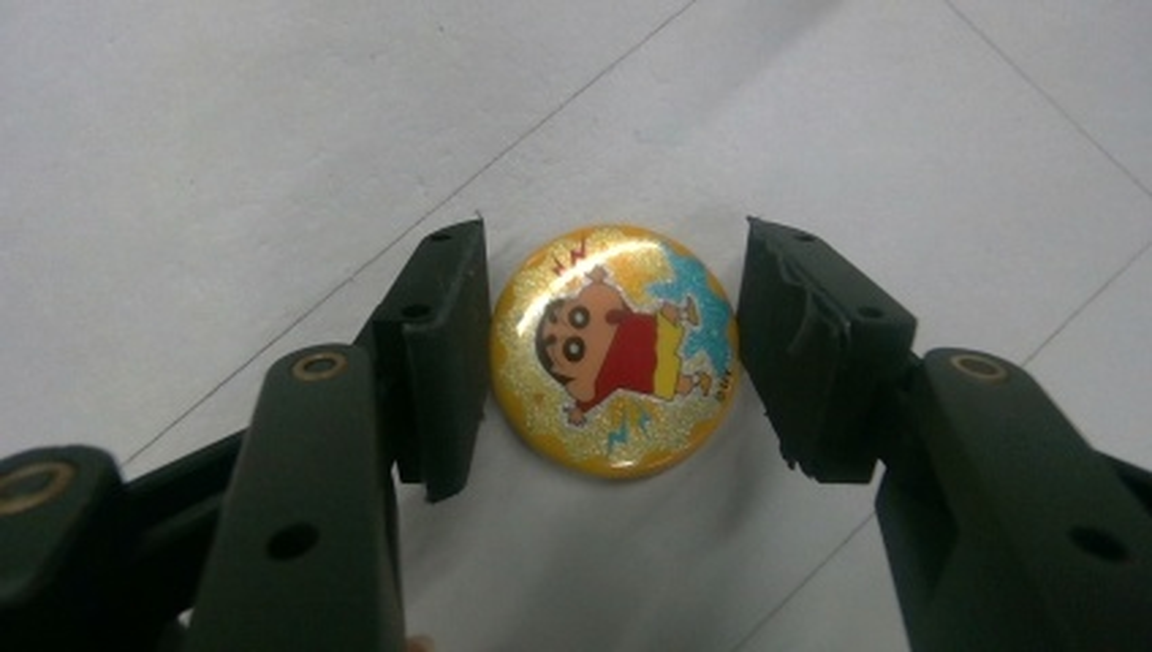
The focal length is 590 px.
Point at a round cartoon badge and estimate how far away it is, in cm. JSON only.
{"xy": [612, 319], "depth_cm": 9.5}
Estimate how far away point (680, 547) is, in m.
0.102
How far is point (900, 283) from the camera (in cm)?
10.9
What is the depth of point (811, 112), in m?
0.113
